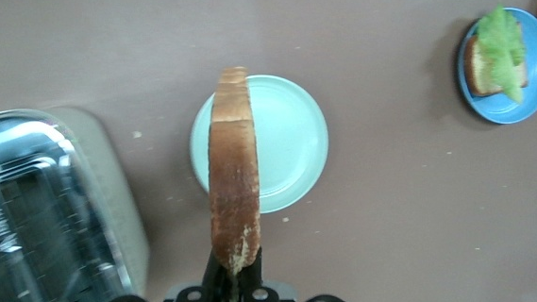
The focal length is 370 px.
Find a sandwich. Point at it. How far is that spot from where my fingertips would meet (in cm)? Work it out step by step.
Where the fingertips would meet: at (235, 266), depth ~ 16.4 cm
Sandwich: at (495, 50), depth ~ 57.4 cm
Forward = object depth - fingertip depth = 57.4 - 16.4 = 41.0 cm
Right of the fingertips ~ 38.5 cm
Down from the fingertips ~ -18.5 cm
Distance = sqrt(forward**2 + right**2 + down**2) = sqrt(41.0**2 + 38.5**2 + (-18.5)**2) = 59.2 cm
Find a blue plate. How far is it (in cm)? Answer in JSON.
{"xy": [497, 109], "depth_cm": 63.7}
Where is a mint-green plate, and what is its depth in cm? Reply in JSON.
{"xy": [292, 138], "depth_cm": 54.9}
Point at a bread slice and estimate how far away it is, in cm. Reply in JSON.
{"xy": [477, 69], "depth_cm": 57.9}
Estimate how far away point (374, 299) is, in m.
0.61
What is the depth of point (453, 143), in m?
0.63
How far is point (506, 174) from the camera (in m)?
0.66
